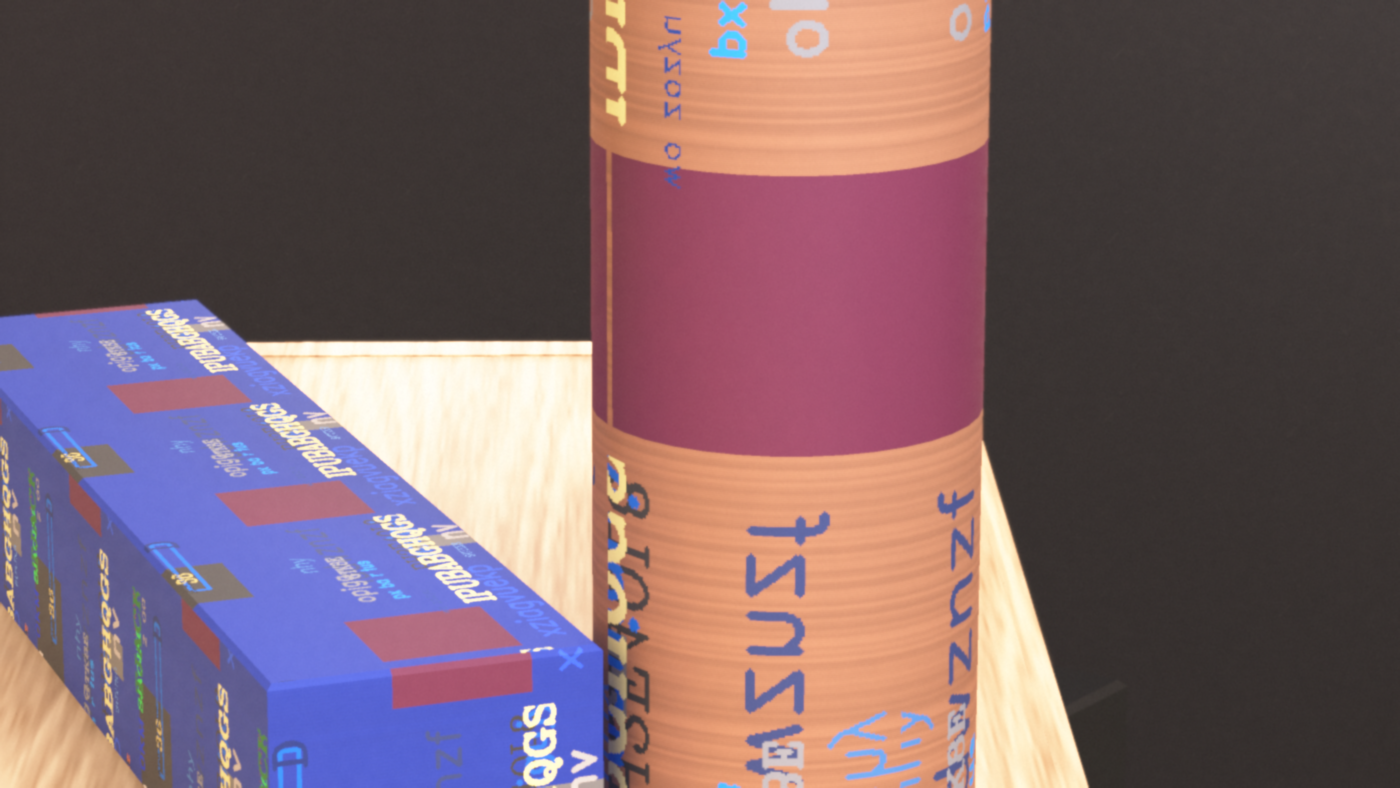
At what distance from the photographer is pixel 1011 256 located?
4.091 metres

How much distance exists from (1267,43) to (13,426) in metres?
3.340

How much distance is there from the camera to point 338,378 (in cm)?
86.6

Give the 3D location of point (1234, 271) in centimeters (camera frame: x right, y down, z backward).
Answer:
(48.5, -11.1, -403.5)

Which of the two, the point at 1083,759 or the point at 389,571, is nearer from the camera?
the point at 389,571

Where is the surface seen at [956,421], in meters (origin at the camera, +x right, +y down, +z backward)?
(0.034, 0.004, -0.590)

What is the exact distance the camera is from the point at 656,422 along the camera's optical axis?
58.5cm

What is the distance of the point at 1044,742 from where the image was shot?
2.186 ft

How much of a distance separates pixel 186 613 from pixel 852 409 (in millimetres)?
100

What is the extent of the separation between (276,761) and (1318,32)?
3.452 meters

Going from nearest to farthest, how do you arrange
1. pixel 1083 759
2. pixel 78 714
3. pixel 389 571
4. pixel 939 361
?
pixel 939 361 < pixel 389 571 < pixel 78 714 < pixel 1083 759

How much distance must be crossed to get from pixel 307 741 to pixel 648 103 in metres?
0.094

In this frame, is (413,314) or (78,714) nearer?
(78,714)

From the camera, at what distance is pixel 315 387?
860mm

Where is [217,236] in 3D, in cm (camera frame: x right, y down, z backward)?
(-46.8, -15.3, -431.4)

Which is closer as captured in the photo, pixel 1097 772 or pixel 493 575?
pixel 493 575

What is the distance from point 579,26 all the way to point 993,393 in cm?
51.6

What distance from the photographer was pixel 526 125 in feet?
13.759

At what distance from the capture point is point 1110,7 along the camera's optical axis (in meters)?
4.005

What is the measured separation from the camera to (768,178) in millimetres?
570

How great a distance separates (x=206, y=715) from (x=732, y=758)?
7.3 cm

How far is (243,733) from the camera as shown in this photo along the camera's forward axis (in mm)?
589

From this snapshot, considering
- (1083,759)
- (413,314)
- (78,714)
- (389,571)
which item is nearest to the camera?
(389,571)
